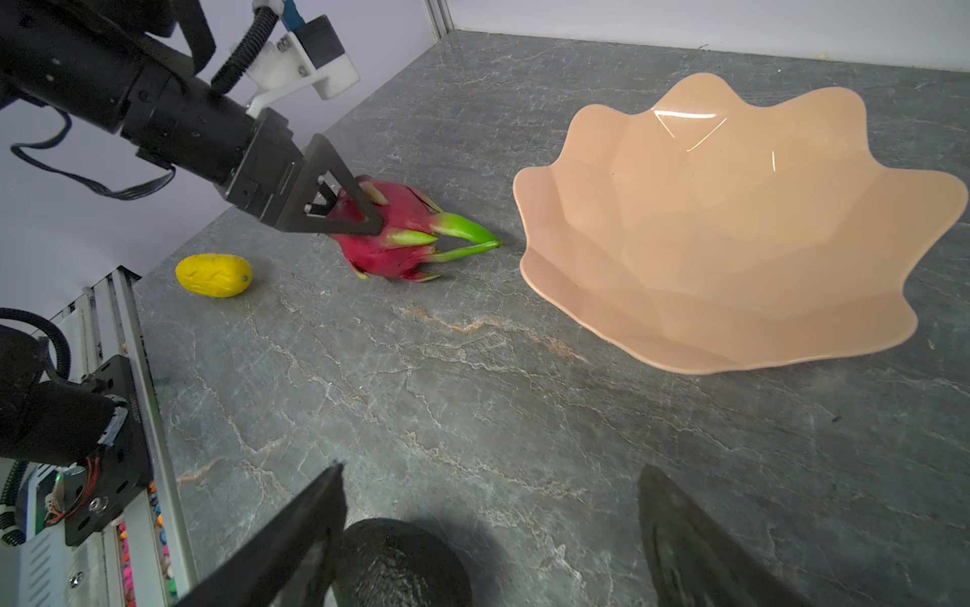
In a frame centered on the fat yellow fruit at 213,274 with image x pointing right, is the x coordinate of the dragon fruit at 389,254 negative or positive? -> positive
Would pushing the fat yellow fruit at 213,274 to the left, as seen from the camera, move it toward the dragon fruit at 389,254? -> no
